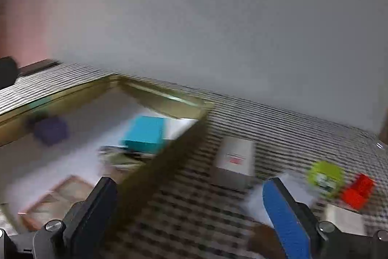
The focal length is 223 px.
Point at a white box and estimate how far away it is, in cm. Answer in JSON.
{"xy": [235, 160], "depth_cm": 25.3}
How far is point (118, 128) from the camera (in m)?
0.316
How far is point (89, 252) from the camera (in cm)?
6.8
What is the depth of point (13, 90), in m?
0.402
